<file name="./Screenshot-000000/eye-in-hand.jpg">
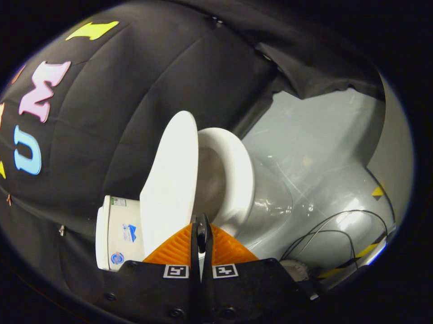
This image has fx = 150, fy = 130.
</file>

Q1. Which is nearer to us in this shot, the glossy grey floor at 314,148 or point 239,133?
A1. Of the glossy grey floor at 314,148 and point 239,133, the shallower in depth is the glossy grey floor at 314,148.

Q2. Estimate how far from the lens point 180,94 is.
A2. The z-distance from the camera to point 180,94 is 605 millimeters.

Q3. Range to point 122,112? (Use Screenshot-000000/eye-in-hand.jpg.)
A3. Relative to the camera, point 122,112 sits at a depth of 539 millimeters.

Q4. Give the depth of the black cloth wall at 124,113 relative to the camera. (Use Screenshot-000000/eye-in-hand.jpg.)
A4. The scene depth at the black cloth wall at 124,113 is 545 millimeters.

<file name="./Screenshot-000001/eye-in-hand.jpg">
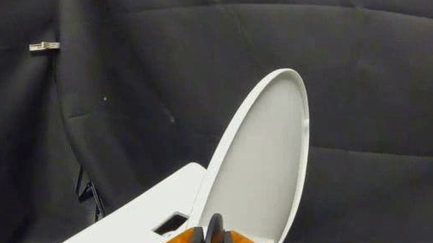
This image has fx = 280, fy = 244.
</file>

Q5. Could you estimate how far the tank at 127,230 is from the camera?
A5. Measured from the camera, the tank at 127,230 is 376 millimeters away.

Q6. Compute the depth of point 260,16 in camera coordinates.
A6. Seen from the camera, point 260,16 lies at a depth of 688 millimeters.

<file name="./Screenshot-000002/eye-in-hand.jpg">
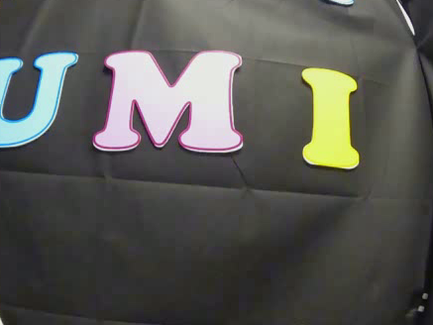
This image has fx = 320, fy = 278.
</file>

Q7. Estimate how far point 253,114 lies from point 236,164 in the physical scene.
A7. The direct distance between point 236,164 and point 253,114 works out to 158 millimeters.

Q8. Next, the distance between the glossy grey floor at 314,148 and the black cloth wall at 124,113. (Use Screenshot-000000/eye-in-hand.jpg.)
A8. Between the glossy grey floor at 314,148 and the black cloth wall at 124,113, the distance is 857 millimeters.

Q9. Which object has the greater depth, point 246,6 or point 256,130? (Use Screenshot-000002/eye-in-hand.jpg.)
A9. Out of point 246,6 and point 256,130, the one further from the camera is point 246,6.

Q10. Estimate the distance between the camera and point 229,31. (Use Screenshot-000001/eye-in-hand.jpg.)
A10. Relative to the camera, point 229,31 sits at a depth of 746 millimeters.

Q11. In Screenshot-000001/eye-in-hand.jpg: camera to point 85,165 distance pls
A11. Relative to the camera, point 85,165 sits at a depth of 1159 millimeters.

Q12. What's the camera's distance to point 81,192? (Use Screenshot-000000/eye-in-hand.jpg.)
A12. The camera sees point 81,192 at a depth of 663 millimeters.

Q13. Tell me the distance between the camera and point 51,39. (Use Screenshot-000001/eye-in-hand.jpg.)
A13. From where the picture was taken, point 51,39 is about 962 millimeters away.

